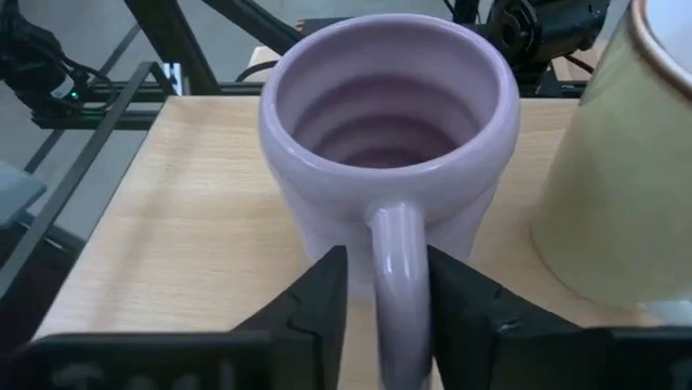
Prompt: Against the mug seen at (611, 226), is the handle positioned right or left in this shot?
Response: left

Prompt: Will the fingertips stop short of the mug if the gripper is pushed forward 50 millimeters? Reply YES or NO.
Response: NO

